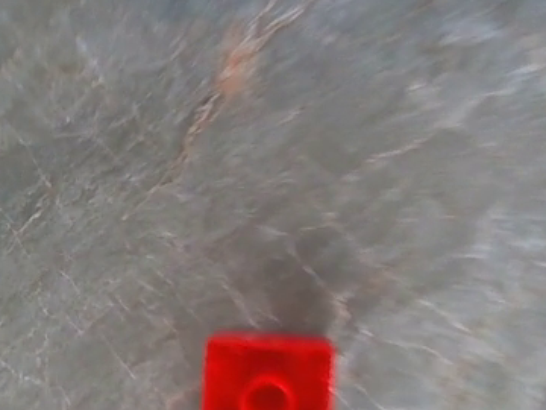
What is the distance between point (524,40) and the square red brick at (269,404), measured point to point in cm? 12.2 cm.
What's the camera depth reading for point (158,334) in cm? 16.8 cm.
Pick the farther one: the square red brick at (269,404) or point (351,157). Point (351,157).
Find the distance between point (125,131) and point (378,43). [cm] 7.7 cm.
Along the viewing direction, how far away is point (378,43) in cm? 17.2 cm.
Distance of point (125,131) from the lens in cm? 17.4 cm.
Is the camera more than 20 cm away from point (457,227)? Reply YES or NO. NO.
